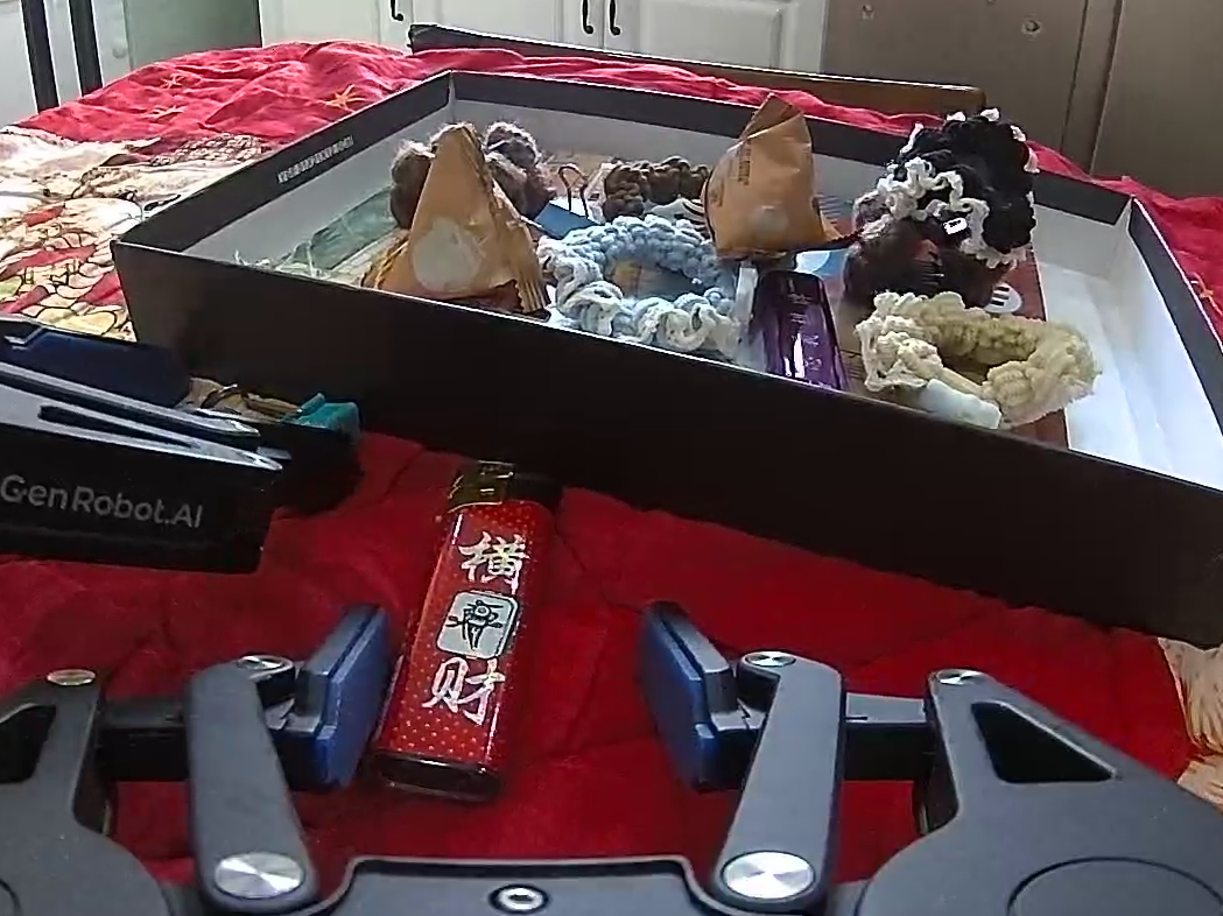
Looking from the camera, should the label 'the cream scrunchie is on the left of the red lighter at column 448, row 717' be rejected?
yes
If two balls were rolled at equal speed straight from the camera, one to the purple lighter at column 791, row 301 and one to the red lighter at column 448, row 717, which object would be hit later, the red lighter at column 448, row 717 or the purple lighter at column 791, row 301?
the purple lighter
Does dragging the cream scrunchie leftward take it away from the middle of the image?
no
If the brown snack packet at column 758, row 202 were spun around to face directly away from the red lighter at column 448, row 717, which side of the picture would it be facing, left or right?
right
